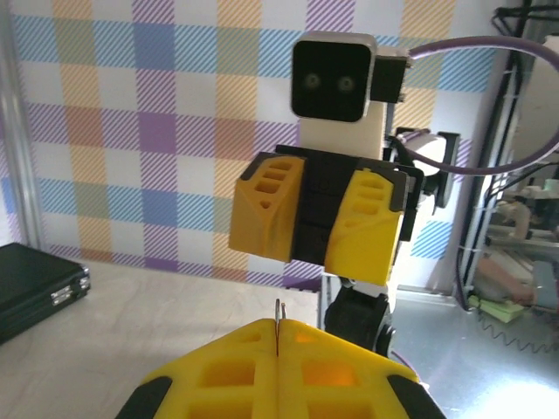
Is distance camera to point (146, 48) smaller than 100 cm? (yes/no)
Yes
What's the distance from my viewpoint to point (231, 338)?
The depth is 8.0 cm.
i need the depth for point (320, 141)
Looks like 20.8 cm.
Tell me the distance between the camera and point (315, 130).
20.0 cm, roughly.
distance from camera to point (478, 230)?
Roughly 69.7 cm.
What is the distance between the camera and point (27, 26)?
Estimated at 72.5 cm.
What's the distance from my viewpoint to point (148, 73)?
Roughly 72.3 cm from the viewpoint.
